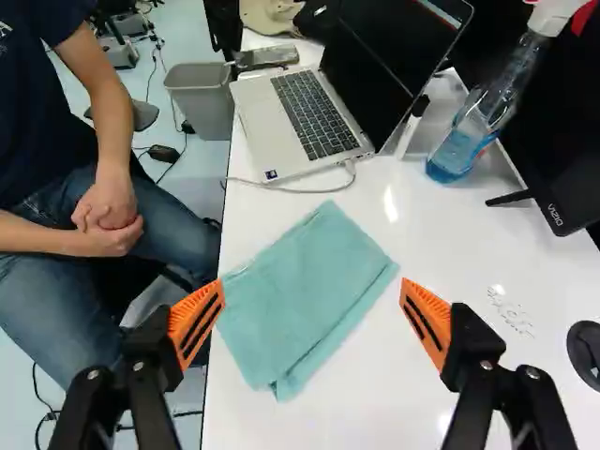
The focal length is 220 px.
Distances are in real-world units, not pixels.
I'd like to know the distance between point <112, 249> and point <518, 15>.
roughly 34.2 in
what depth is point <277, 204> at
roughly 15.0 in
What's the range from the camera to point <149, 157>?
roughly 58.5 in
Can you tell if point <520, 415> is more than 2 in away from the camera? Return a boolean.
true
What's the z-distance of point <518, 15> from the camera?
roughly 12.5 in
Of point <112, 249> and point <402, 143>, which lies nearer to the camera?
point <402, 143>
